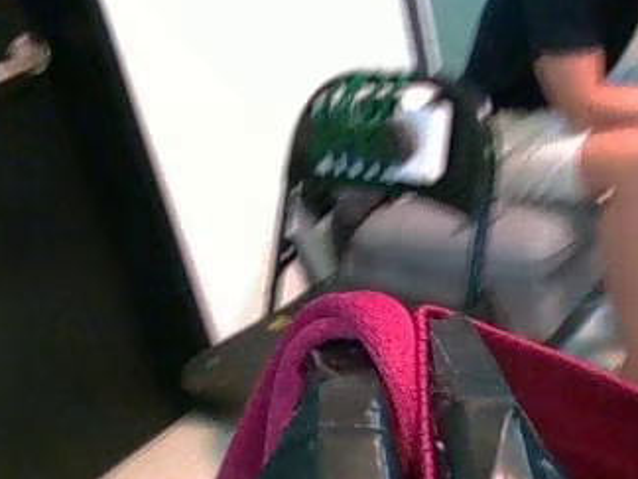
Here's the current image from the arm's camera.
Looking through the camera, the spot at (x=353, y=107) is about 1250 millimeters away.
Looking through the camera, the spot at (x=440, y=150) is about 1110 millimeters away.
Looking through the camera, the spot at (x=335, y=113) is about 1286 millimeters away.
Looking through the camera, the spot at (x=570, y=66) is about 1374 millimeters away.
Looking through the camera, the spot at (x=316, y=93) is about 1326 millimeters away.
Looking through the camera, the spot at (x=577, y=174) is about 1404 millimeters away.
